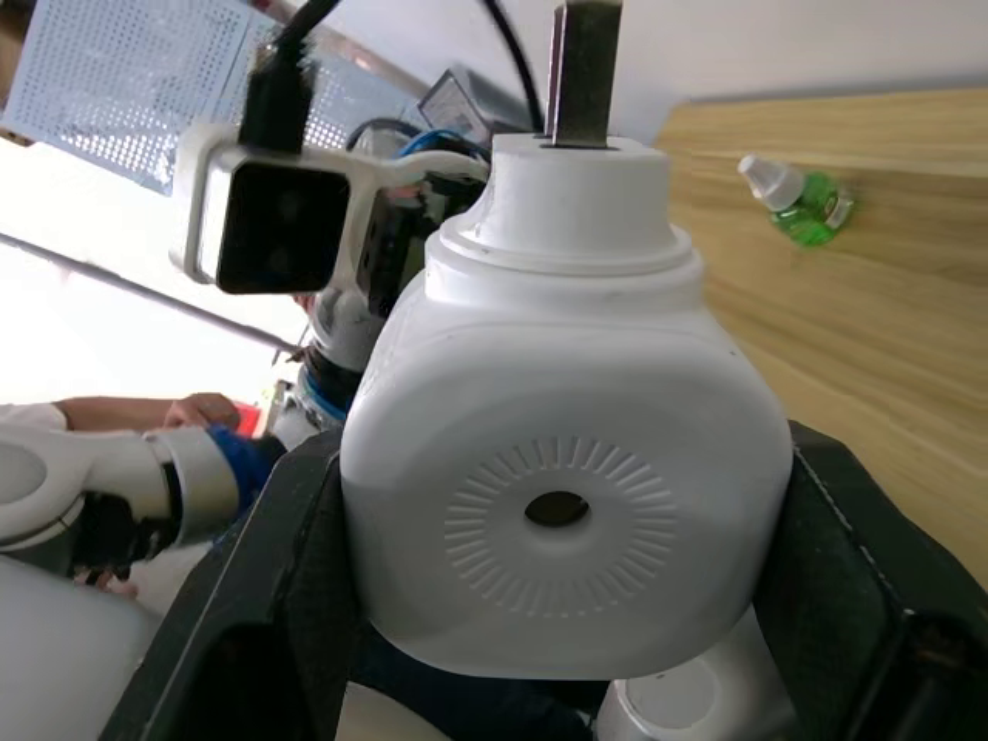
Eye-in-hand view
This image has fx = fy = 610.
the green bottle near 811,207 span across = 4 cm
